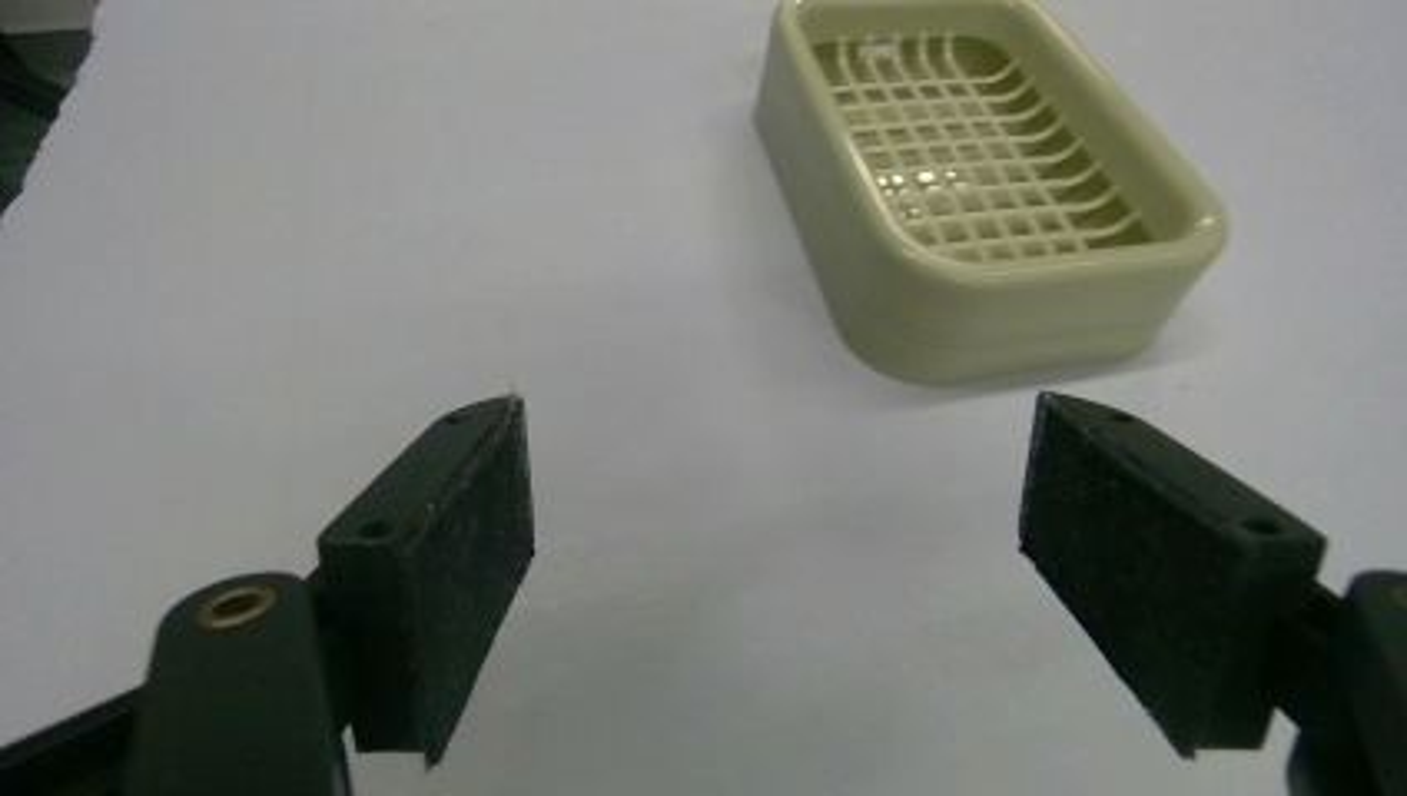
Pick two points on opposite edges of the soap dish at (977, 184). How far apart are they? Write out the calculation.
Real size ≈ 10.1 cm
Edges: (784, 192), (1212, 192)
Size in pixels = 1212 - 784 = 428 px
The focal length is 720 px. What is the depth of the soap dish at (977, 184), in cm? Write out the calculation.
Distance from the camera = focal length · real size / size in pixels = 720 · 10.1 / 428 = 17.0 cm
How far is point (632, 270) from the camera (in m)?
0.185
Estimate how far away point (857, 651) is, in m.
0.133
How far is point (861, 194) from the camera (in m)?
0.160
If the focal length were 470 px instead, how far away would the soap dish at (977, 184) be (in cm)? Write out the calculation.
Distance from the camera = focal length · real size / size in pixels = 470 · 10.1 / 428 = 11.1 cm
